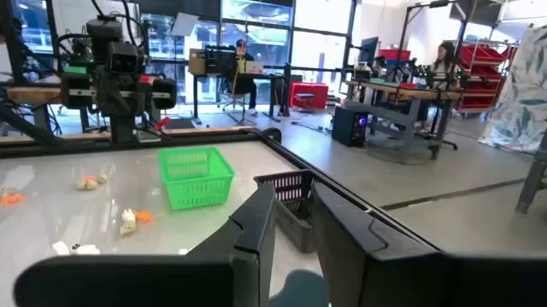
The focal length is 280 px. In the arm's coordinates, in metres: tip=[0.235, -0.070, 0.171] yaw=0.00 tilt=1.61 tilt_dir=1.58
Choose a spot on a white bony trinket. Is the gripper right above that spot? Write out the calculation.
White bony trinket: pixel (128, 228)
Spot straight below the gripper: below the picture
Offset right in the picture ≈ -0.182 m
Offset up in the picture ≈ 0.209 m
Picture right, in the arm's axes = (cos(yaw), sin(yaw)) = (cos(0.00), sin(0.00)) = (1.000, 0.000)
Picture up, in the arm's axes = (-sin(yaw), cos(yaw)) = (0.000, 1.000)
Move = offset right * picture right + offset up * picture up = -0.182 * (1.000, 0.000) + 0.209 * (0.000, 1.000) = (-0.182, 0.209) m
Goal = tip + move = (0.235, -0.070) + (-0.182, 0.209) = (0.053, 0.139) m
Length of the move = sqrt((-0.182)^2 + 0.209^2) = 0.277 m
Lined up (within 0.02 m)? 0.277 >= 0.02, so no
